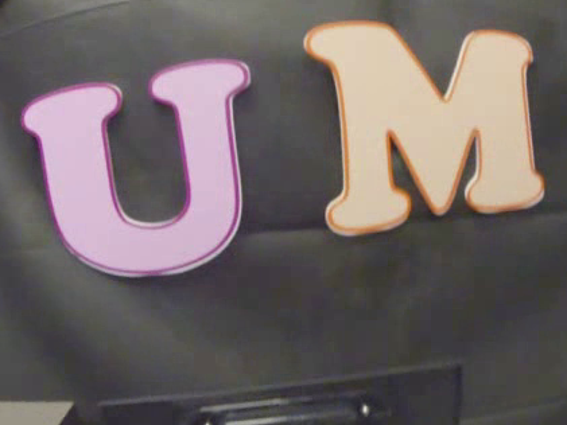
Q1. What's the range from the camera to the draped black cloth wall at (x=280, y=311)? Give it in centimetres. Reply in plain English.
A1. About 56.5 cm from the camera.

Q2. Depth reading at the surface at (x=505, y=207)? Give it in centimetres. Reply in plain English.
A2. The camera is 55.6 cm from the surface at (x=505, y=207).

Q3. Where along the depth axis is the surface at (x=92, y=343), counting from the camera? Give it in centimetres. Reply in plain English.
A3. Looks like 55.7 cm.

Q4. I want to know how far the surface at (x=564, y=53) is from the draped black cloth wall at (x=280, y=311). Give it in centimetres. Reply in plain English.
A4. It's about 62.6 cm.

Q5. Estimate the distance between the camera and the surface at (x=371, y=297). Give it in centimetres. Reply in plain English.
A5. About 56.8 cm from the camera.

Q6. Using depth, how far is the surface at (x=371, y=297) from the surface at (x=92, y=343)? Give it in centimetres. Reply in plain English.
A6. That's roughly 39.8 cm.

Q7. So how far away from us is the surface at (x=564, y=53) in this picture? Give it in centimetres. Reply in plain English.
A7. I'd estimate 54.3 cm.

